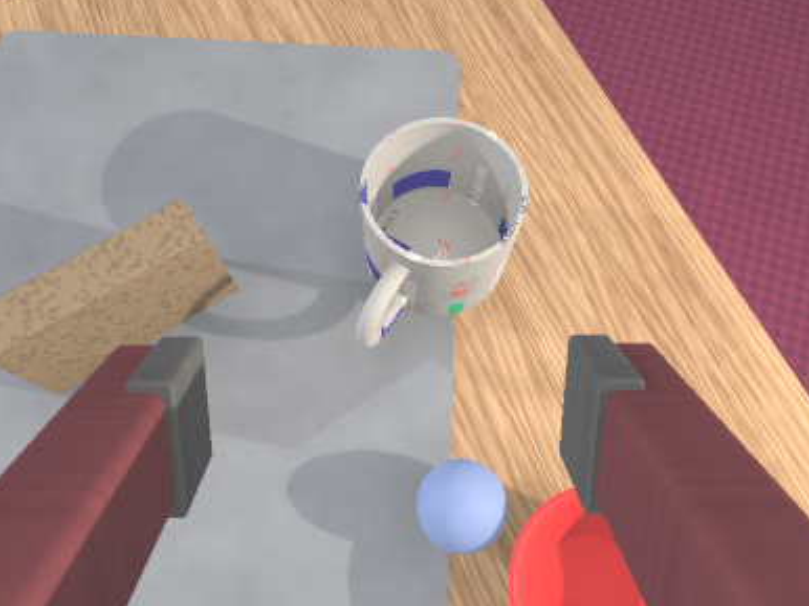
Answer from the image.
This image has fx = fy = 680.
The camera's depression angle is 71 deg.
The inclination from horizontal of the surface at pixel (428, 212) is 0 deg.
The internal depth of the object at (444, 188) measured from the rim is 3 inches.
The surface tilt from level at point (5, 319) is 0 deg.
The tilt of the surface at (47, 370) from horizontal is 90 deg.
